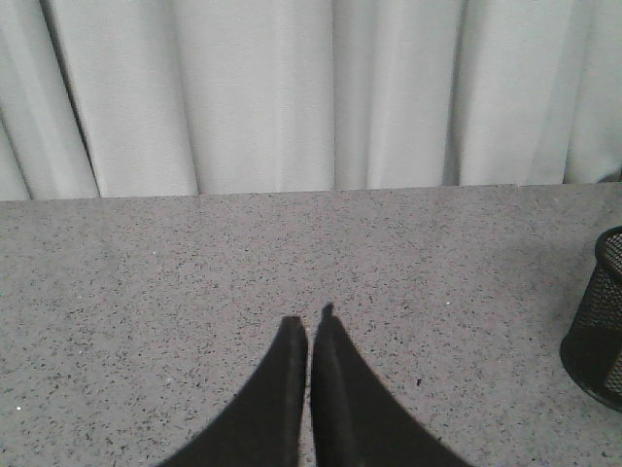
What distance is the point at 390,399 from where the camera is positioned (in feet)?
0.255

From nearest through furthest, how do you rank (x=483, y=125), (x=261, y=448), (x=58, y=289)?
(x=261, y=448) < (x=58, y=289) < (x=483, y=125)

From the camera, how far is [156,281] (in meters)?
0.418

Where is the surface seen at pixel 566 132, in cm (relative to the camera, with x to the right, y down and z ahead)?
(29.2, -9.3, 55.4)

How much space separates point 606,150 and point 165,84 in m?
0.535

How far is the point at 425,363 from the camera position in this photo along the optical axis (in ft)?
1.147

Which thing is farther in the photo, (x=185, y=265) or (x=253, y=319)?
(x=185, y=265)

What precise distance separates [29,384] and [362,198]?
35.7 centimetres

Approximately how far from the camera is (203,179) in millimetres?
570

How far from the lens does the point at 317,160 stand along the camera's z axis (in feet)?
1.764

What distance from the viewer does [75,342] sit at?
360 mm

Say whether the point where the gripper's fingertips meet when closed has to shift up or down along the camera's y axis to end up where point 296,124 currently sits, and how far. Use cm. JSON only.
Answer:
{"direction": "up", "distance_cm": 12.9}

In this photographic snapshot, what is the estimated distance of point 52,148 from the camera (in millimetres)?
501

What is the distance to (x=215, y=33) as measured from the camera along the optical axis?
48.4 cm

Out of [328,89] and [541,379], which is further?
[328,89]

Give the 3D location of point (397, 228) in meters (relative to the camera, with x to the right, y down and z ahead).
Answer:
(0.090, 0.014, 0.497)

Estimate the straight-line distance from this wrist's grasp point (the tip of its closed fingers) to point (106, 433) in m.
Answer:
0.244

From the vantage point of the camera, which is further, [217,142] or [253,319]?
[217,142]

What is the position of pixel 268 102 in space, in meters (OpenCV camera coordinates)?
(-0.046, -0.119, 0.513)

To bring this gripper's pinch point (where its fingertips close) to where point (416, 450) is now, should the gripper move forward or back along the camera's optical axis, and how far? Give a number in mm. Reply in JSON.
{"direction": "back", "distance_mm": 53}

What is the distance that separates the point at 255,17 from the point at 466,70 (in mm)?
233

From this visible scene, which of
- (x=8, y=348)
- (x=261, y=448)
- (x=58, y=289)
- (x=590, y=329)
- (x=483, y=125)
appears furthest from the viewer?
(x=483, y=125)

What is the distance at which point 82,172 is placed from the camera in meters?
0.518

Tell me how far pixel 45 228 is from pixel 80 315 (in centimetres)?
14.7

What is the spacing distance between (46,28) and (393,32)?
323 mm

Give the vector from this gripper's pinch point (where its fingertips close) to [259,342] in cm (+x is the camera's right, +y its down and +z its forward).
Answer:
(-3.9, 6.4, 24.6)

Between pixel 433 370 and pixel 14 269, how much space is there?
366mm
